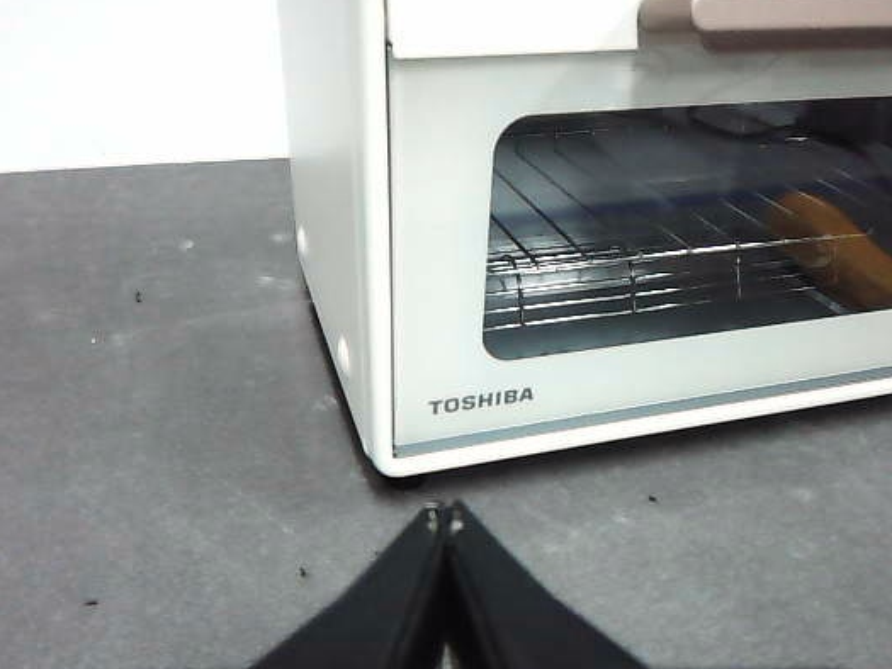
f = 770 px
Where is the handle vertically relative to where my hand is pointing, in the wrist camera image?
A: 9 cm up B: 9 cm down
A
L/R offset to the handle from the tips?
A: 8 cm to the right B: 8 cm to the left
A
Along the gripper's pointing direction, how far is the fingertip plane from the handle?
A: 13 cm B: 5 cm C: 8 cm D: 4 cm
A
